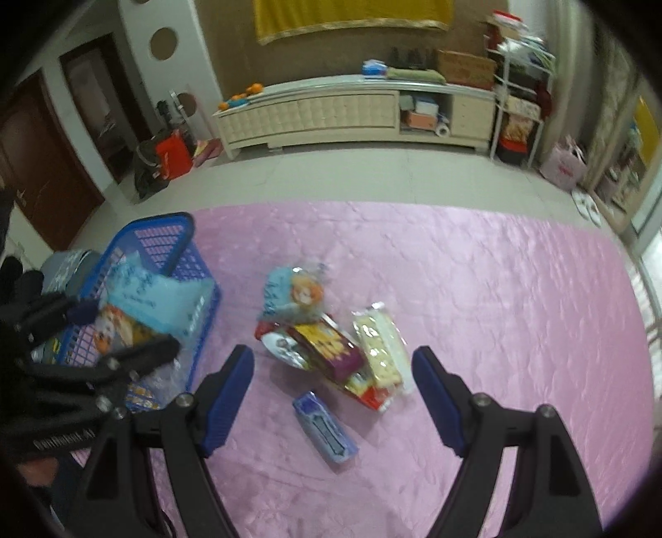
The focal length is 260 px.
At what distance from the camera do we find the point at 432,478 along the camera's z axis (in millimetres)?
175

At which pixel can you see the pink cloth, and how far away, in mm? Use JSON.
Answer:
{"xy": [497, 290], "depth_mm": 279}

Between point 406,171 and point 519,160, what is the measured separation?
0.785 m

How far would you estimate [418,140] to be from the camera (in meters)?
1.259

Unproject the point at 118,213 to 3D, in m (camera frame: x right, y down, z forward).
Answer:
(-1.768, -0.558, 1.497)

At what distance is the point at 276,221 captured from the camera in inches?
15.90

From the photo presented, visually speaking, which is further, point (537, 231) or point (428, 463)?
point (537, 231)

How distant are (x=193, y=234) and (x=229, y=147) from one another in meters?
1.550

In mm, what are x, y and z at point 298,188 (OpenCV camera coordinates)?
(-163, -454, 1184)

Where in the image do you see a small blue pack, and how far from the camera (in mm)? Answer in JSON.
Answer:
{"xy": [325, 431], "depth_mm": 205}

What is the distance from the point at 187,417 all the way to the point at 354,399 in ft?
0.655

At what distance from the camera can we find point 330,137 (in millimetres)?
1325

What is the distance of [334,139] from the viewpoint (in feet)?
4.364

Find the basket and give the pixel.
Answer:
(174, 244)

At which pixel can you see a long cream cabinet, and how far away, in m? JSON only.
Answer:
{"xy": [352, 112], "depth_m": 1.180}

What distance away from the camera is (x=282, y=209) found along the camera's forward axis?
42.0 centimetres

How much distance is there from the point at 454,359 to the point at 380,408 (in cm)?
9.6

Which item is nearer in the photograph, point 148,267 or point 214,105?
point 148,267

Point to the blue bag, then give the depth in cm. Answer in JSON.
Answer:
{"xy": [153, 294], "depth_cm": 12.6}

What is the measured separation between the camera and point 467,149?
124.3 centimetres

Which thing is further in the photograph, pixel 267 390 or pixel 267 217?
pixel 267 217

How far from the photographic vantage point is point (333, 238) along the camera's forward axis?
36.3cm
